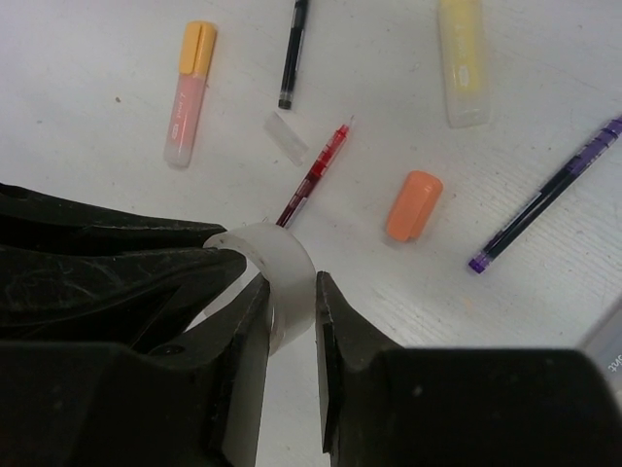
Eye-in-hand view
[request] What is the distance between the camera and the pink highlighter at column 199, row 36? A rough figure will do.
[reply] 30 cm
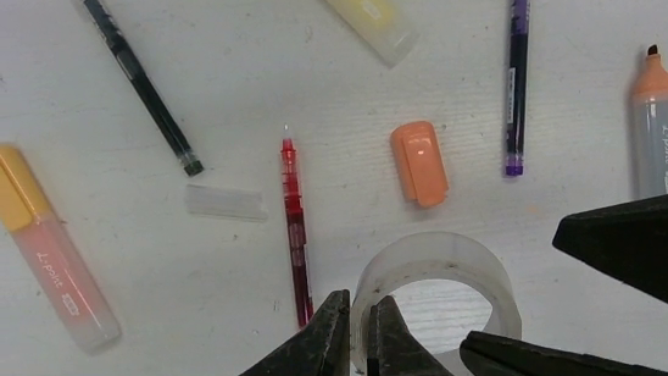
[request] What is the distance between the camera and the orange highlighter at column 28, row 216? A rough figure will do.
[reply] 25 cm
